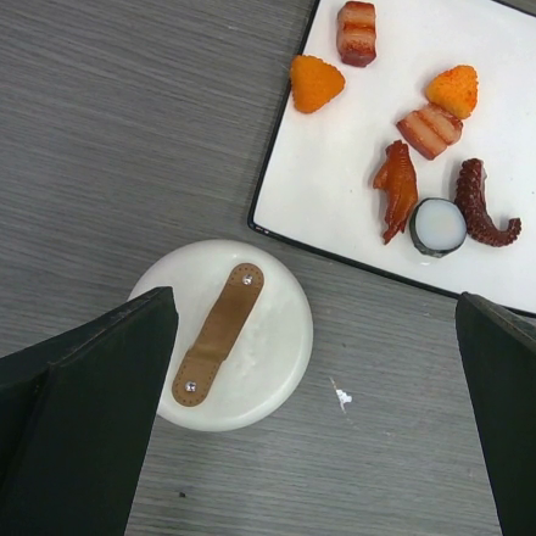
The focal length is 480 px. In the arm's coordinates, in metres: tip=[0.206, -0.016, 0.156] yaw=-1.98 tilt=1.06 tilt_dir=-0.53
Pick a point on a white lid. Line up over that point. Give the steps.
White lid: pixel (223, 333)
Spot straight below the gripper: (271, 311)
Gap right in the picture ≈ -0.026 m
Gap up in the picture ≈ -0.012 m
Picture right, in the arm's axes = (cos(yaw), sin(yaw)) = (cos(-1.98), sin(-1.98)) = (-0.398, -0.917)
Picture up, in the arm's axes = (-sin(yaw), cos(yaw)) = (0.917, -0.398)
Move = gap right * picture right + gap up * picture up = -0.026 * (-0.398, -0.917) + (-0.012) * (0.917, -0.398) = (-0.001, 0.029) m
Goal = tip + move = (0.206, -0.016) + (-0.001, 0.029) = (0.205, 0.013) m
Length of the move = sqrt((-0.001)^2 + 0.029^2) = 0.029 m
Lined up before moving (within 0.02 m)? 0.029 >= 0.02, so no
